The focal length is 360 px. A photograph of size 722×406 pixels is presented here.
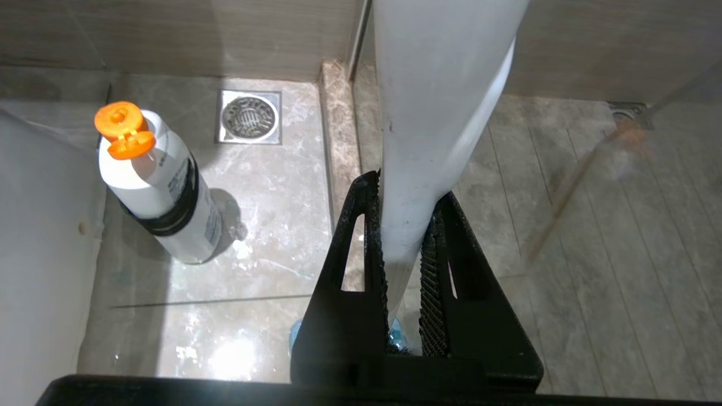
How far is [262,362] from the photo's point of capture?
0.457 meters

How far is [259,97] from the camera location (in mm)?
605

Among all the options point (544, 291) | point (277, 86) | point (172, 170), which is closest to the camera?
point (172, 170)

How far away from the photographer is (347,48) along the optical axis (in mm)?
578

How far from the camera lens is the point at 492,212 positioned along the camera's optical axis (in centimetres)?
58.3

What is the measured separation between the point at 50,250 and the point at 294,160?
320mm

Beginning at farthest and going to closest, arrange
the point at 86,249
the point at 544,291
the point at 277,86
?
the point at 277,86 > the point at 544,291 > the point at 86,249

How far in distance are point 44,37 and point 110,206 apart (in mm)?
254

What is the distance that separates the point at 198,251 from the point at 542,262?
504 millimetres

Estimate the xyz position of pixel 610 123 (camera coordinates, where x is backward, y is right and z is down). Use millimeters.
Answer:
(-734, 511, -171)

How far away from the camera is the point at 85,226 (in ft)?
1.451

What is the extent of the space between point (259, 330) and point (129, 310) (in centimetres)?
15.8

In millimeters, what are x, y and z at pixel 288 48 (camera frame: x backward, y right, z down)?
(-565, -113, -246)

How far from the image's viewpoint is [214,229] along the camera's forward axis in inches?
17.89

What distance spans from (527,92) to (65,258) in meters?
0.765

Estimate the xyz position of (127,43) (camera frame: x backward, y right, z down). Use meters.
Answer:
(-0.520, -0.337, -0.236)

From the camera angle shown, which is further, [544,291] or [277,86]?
[277,86]

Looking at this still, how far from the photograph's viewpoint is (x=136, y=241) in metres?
0.475

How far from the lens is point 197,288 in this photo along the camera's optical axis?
0.470 metres

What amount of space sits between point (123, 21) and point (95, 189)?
0.755ft

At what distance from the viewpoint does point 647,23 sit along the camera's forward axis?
1.869ft

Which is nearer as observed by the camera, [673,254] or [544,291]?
[544,291]

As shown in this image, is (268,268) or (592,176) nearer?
(268,268)
